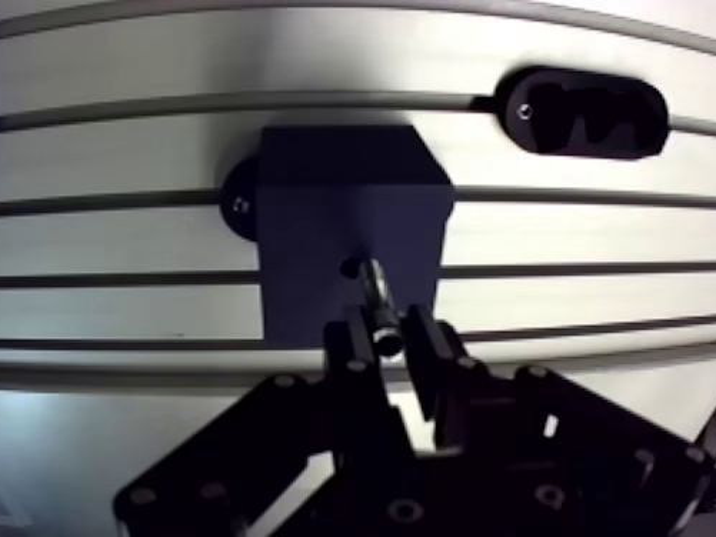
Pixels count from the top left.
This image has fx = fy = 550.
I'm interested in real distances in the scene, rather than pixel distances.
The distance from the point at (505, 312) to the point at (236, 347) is 169 millimetres.
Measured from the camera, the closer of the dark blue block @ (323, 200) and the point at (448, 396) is the point at (448, 396).
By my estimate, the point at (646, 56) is 253 millimetres from the camera.
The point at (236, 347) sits 332 millimetres from the camera.
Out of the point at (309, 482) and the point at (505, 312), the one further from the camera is the point at (309, 482).
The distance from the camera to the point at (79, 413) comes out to 331 millimetres.
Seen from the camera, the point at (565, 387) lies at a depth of 129 millimetres.
